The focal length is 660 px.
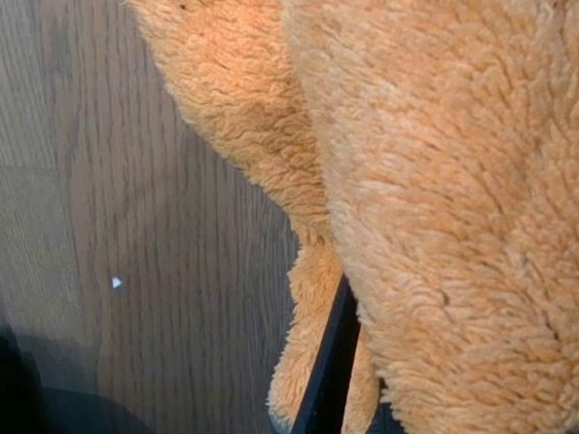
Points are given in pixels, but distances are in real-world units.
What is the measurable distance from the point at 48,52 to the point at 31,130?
54 mm

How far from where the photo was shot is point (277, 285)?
18.88 inches

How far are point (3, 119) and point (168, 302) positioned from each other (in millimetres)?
164

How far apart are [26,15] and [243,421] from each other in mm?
322

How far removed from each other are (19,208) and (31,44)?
0.378 ft

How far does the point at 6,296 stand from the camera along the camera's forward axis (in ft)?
1.728

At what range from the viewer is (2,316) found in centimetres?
53.3

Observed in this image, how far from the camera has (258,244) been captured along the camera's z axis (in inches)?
18.59

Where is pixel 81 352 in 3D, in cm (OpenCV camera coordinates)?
(-15.9, 10.6, 53.1)

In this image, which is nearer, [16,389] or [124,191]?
[124,191]

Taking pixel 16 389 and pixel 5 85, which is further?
pixel 16 389

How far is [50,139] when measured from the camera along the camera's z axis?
0.476m

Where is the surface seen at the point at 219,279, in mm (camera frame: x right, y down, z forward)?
(-49, 45, 487)

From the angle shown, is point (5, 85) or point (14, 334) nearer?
point (5, 85)

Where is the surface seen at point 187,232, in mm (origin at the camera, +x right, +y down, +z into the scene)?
(-70, 12, 480)

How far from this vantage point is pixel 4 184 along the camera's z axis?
0.496 metres

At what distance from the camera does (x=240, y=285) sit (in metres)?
0.485

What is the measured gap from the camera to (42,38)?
0.454 metres

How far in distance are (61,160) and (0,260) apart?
9.7cm

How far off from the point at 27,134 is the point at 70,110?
0.037m

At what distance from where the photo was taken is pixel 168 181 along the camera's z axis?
0.470 metres
